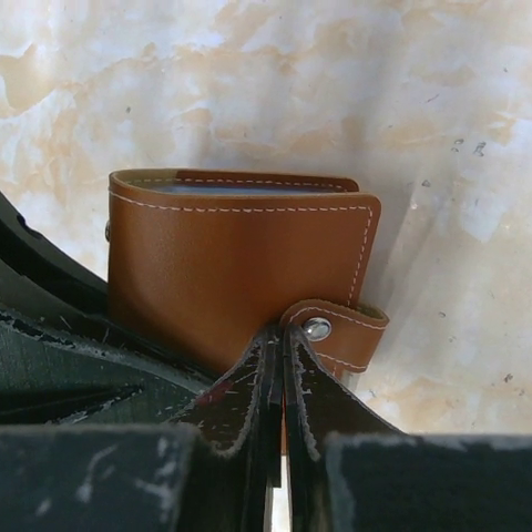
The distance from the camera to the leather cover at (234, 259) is 13 cm.
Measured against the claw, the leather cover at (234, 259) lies left.
